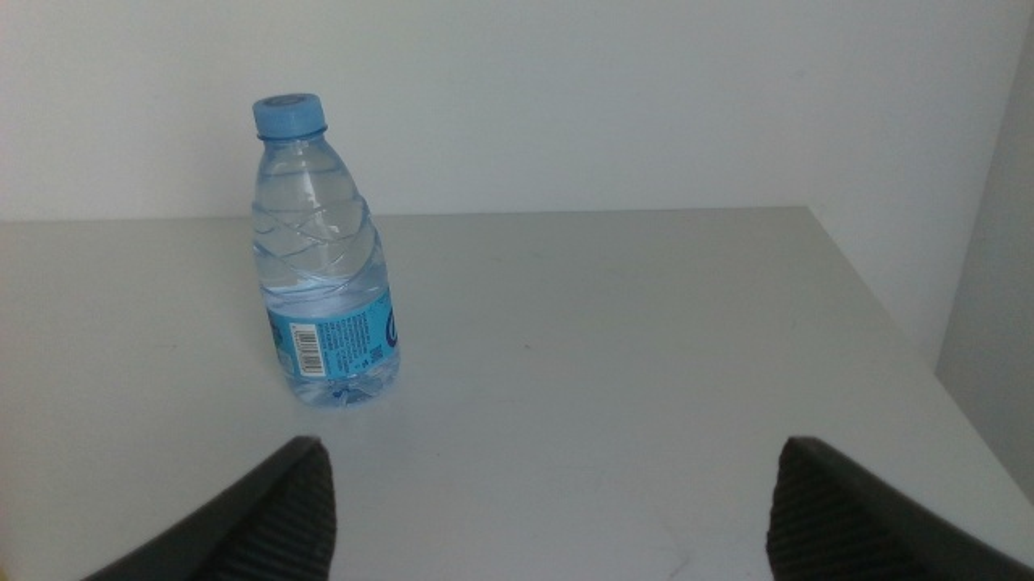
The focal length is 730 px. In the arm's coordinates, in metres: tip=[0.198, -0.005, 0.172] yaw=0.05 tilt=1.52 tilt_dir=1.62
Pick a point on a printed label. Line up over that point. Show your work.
Printed label: at (332, 347)
Going straight down, the gripper lands: below the picture
Offset right in the picture ≈ -0.111 m
Offset up in the picture ≈ 0.246 m
Picture right, in the arm's axes = (cos(yaw), sin(yaw)) = (cos(0.05), sin(0.05)) = (0.999, 0.050)
Picture up, in the arm's axes = (-sin(yaw), cos(yaw)) = (-0.050, 0.999)
Move = offset right × picture right + offset up × picture up = -0.111 × (0.999, 0.050) + 0.246 × (-0.050, 0.999) = (-0.123, 0.240) m
Goal = tip + move = (0.198, -0.005) + (-0.123, 0.240) = (0.075, 0.235) m
Length of the move = √((-0.123)² + 0.240²) = 0.270 m
Lined up already (within 0.02 m)? 0.270 ≥ 0.02, so no
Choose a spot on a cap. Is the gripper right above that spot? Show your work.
Cap: at (288, 113)
Going straight down, the gripper lands: below the picture
Offset right in the picture ≈ -0.109 m
Offset up in the picture ≈ 0.241 m
Picture right, in the arm's axes = (cos(yaw), sin(yaw)) = (cos(0.05), sin(0.05)) = (0.999, 0.050)
Picture up, in the arm's axes = (-sin(yaw), cos(yaw)) = (-0.050, 0.999)
Move = offset right × picture right + offset up × picture up = -0.109 × (0.999, 0.050) + 0.241 × (-0.050, 0.999) = (-0.121, 0.235) m
Goal = tip + move = (0.198, -0.005) + (-0.121, 0.235) = (0.077, 0.230) m
Length of the move = √((-0.121)² + 0.235²) = 0.264 m
Lined up (within 0.02 m)? 0.264 ≥ 0.02, so no
